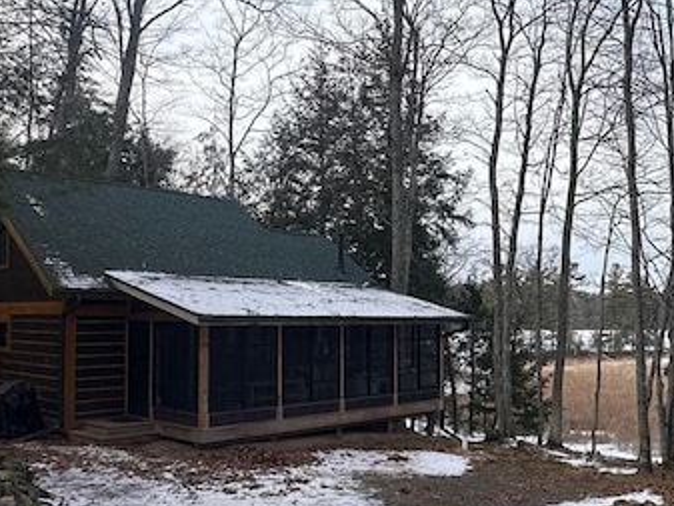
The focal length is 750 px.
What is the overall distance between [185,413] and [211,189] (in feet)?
69.1

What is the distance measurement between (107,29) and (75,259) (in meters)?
3.98

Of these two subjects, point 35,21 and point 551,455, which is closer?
point 35,21

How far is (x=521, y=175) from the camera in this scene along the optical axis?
18724mm

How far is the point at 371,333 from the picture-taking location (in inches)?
633

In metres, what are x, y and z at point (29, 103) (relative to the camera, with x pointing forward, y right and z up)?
(13.32, -5.01, 2.44)

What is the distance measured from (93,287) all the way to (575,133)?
36.5 ft

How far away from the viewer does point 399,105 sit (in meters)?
18.2

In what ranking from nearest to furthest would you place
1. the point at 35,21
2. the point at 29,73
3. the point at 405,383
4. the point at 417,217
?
1. the point at 35,21
2. the point at 29,73
3. the point at 405,383
4. the point at 417,217

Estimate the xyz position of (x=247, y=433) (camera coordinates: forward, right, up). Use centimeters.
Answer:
(1310, -152, -312)

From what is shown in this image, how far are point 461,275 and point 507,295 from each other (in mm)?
7259

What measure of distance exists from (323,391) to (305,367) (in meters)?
0.69

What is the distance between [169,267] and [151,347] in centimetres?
196

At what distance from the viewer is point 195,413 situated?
12.9 meters

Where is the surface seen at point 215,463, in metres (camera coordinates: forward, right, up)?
(11.09, -1.75, -3.07)

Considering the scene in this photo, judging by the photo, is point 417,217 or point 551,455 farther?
point 417,217

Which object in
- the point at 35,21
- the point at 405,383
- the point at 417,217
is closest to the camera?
the point at 35,21

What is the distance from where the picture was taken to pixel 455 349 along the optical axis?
26634mm

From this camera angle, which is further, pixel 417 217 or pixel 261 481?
pixel 417 217

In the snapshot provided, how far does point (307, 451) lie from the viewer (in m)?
12.6

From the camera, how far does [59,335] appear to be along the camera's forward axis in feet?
45.5

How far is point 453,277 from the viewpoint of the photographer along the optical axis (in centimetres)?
2716

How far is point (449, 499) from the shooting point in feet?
29.0
